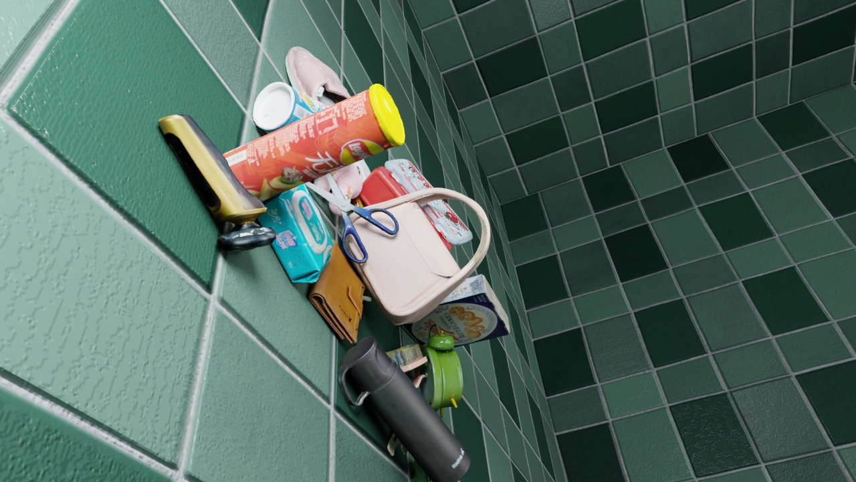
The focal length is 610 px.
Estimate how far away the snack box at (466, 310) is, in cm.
118.8
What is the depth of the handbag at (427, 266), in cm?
100.3
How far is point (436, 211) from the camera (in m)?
1.054
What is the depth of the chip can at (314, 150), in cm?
69.2
